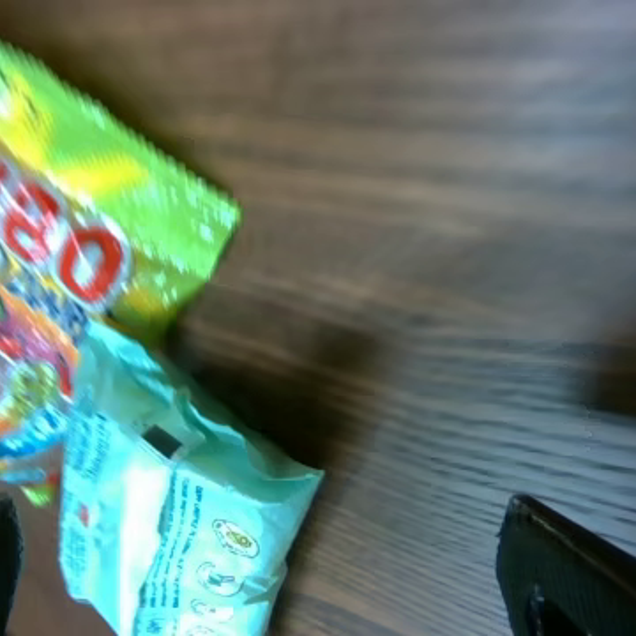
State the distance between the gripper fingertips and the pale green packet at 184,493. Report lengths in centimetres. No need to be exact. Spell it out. four centimetres
